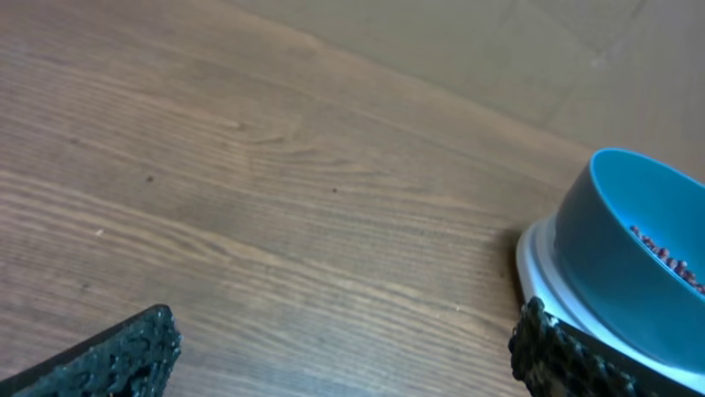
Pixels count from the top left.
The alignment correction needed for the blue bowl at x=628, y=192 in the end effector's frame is 0.24 meters right and 0.06 meters down.
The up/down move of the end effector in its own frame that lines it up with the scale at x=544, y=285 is 0.10 meters down.
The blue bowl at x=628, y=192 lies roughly 0.32 meters from the fingertips.
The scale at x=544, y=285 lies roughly 0.22 meters from the fingertips.
